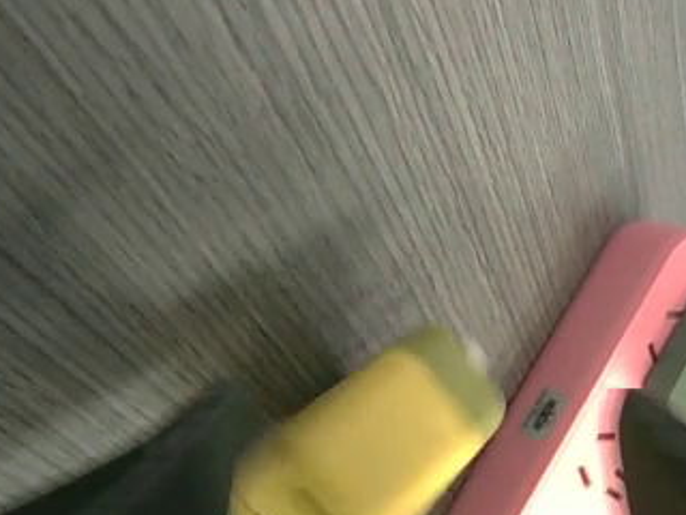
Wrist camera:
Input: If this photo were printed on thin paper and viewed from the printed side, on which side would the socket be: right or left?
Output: right
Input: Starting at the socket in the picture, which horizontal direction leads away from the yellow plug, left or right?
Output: right
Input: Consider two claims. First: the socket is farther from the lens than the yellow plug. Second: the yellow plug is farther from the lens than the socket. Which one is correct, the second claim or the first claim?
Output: the first claim
